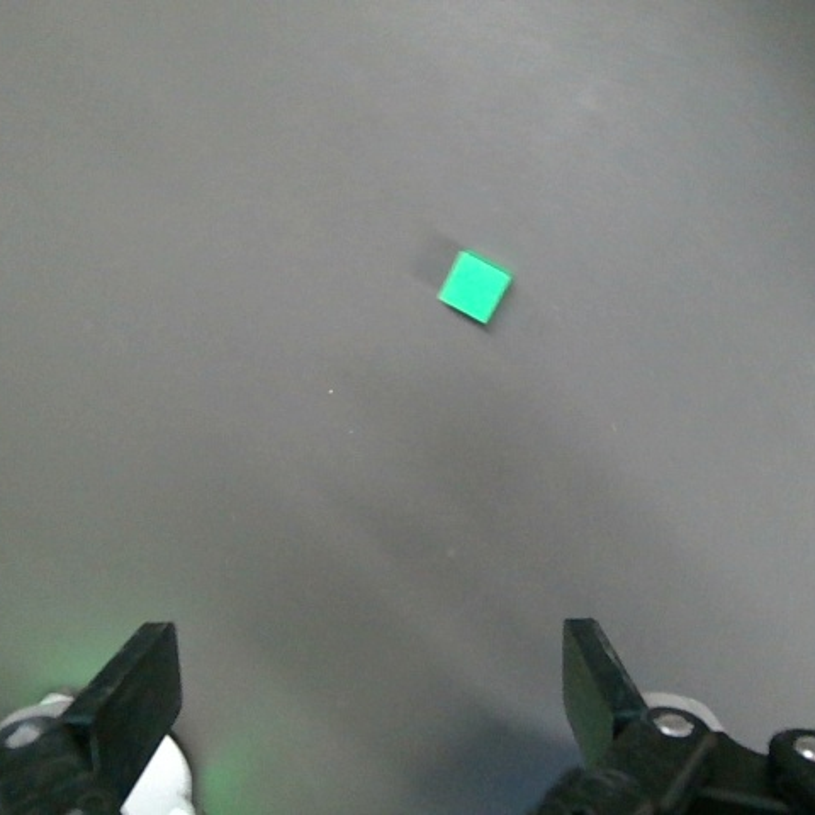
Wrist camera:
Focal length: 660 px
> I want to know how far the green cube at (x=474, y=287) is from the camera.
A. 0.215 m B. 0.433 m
B
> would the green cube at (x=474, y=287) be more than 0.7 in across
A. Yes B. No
A
